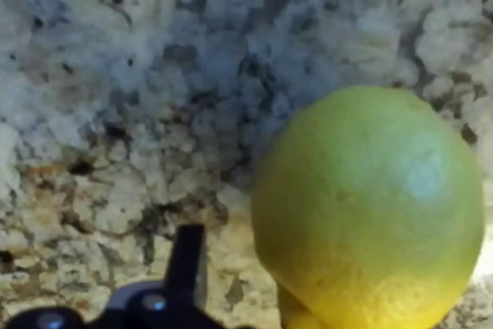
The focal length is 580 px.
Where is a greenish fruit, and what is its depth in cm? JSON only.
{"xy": [369, 209], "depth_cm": 13.0}
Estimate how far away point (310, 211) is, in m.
0.134
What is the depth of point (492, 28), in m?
0.166
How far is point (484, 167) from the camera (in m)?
0.184
